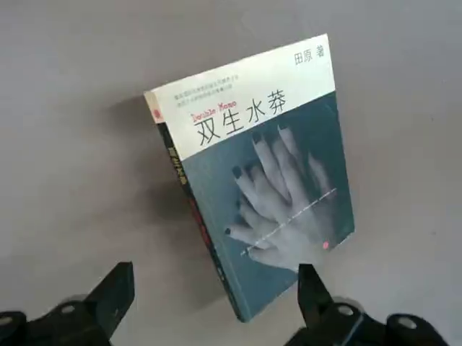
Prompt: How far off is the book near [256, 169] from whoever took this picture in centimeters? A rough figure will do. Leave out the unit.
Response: 23

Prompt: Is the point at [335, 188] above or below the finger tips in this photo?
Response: above

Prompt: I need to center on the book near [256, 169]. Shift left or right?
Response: right

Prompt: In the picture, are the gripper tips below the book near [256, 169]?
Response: yes

